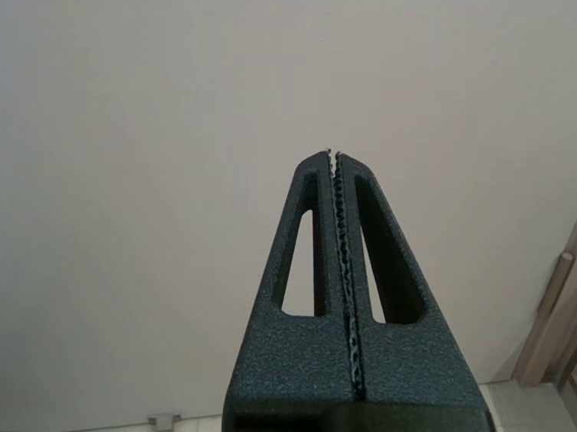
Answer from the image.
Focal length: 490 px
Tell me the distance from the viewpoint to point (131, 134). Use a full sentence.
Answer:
The z-distance from the camera to point (131, 134) is 51.9 cm.
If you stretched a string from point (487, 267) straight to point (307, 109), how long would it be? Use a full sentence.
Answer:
The distance from point (487, 267) to point (307, 109) is 35.7 cm.
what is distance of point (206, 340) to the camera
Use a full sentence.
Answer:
In camera coordinates, point (206, 340) has a depth of 74.7 cm.
